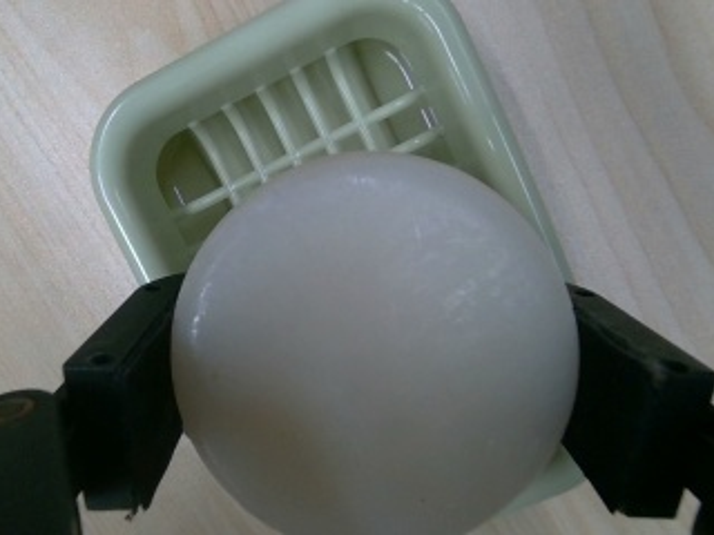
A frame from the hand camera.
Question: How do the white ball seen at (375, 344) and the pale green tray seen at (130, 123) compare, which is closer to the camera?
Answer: the white ball

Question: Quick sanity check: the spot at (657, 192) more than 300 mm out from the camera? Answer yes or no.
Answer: no

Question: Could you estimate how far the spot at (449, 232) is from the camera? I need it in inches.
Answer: 2.8 in

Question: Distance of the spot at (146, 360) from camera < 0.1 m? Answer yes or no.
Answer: yes

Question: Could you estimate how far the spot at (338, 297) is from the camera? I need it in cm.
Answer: 7.2 cm

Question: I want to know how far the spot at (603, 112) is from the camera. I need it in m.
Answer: 0.132 m

